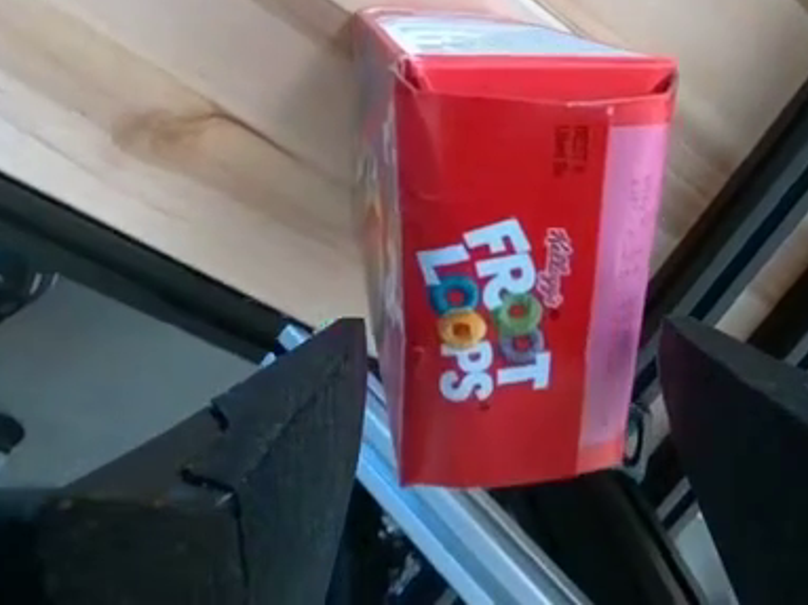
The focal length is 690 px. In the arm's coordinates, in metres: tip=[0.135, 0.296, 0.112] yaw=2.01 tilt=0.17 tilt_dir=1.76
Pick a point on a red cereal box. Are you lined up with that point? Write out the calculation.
Red cereal box: at (515, 112)
Where the gripper would land: (521, 341)
Offset right in the image ≈ -0.002 m
Offset up in the image ≈ 0.038 m
Image right, in the arm's axes = (cos(yaw), sin(yaw)) = (cos(2.01), sin(2.01)) = (-0.425, 0.905)
Image up, in the arm's axes = (-sin(yaw), cos(yaw)) = (-0.905, -0.425)
Move = offset right * image right + offset up * image up = -0.002 * (-0.425, 0.905) + 0.038 * (-0.905, -0.425) = (-0.034, -0.018) m
Goal = tip + move = (0.135, 0.296) + (-0.034, -0.018) = (0.101, 0.278) m
Length of the move = sqrt((-0.034)^2 + (-0.018)^2) = 0.038 m
Lined up (within 0.02 m)? 0.038 >= 0.02, so no
